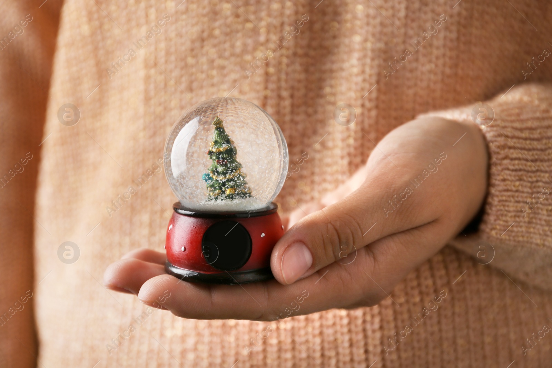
Prompt: How long is the snow globe in actual size?
[A] 0.038 metres [B] 0.067 metres
Response: B

Prompt: Give me the longest visible dimension of the red base located at (221, 245).
[A] 0.018 metres [B] 0.188 metres [C] 0.086 metres [D] 0.039 metres
Response: D

Prompt: Before the grasp: does the glass dome fit within a 0.1 metres grip aperture?
[A] No [B] Yes
Response: B

Prompt: Not the length, the width: how wide is the snow globe?
[A] 0.037 metres [B] 0.022 metres [C] 0.065 metres
Response: A

Prompt: Compute the norm of the vector from the snow globe located at (224, 191) to the red base located at (221, 245).
[A] 0.020 metres [B] 0.010 metres [C] 0.042 metres [D] 0.005 metres
Response: A

Prompt: i need the depth for the red base located at (221, 245)
[A] 0.907 metres [B] 0.176 metres [C] 0.525 metres [D] 0.303 metres
Response: B

